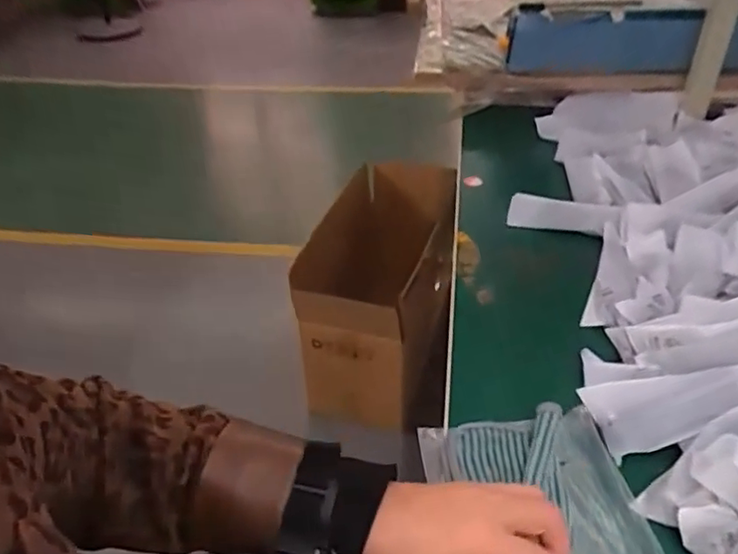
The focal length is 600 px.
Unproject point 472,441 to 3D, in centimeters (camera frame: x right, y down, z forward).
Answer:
(8.1, 12.9, 47.1)

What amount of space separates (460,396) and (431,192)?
3.235ft

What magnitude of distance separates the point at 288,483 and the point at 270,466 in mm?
17

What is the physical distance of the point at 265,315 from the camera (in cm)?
217.2

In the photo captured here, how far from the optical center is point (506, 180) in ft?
3.065

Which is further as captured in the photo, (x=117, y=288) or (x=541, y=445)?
(x=117, y=288)

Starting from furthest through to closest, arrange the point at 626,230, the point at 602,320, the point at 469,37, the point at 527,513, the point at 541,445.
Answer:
the point at 469,37, the point at 626,230, the point at 602,320, the point at 541,445, the point at 527,513

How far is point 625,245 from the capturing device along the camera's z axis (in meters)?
0.640

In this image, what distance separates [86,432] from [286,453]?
12.1 centimetres

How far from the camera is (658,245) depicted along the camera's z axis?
0.623 metres

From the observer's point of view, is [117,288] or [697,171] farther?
[117,288]

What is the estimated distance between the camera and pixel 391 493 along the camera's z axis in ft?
1.261

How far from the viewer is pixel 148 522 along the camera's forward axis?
0.380 m

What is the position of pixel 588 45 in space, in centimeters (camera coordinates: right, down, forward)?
(33.2, -35.2, 91.0)

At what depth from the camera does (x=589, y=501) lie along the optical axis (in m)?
0.438

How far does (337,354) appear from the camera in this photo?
1311 millimetres

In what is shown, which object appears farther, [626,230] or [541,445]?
[626,230]

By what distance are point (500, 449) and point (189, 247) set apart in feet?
5.647

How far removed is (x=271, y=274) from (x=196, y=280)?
0.858ft

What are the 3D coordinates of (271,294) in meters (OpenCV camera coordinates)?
(-0.345, 0.060, 2.114)

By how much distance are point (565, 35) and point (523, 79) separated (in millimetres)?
87

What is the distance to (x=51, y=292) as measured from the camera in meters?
2.030

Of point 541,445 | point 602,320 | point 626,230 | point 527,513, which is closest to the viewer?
point 527,513
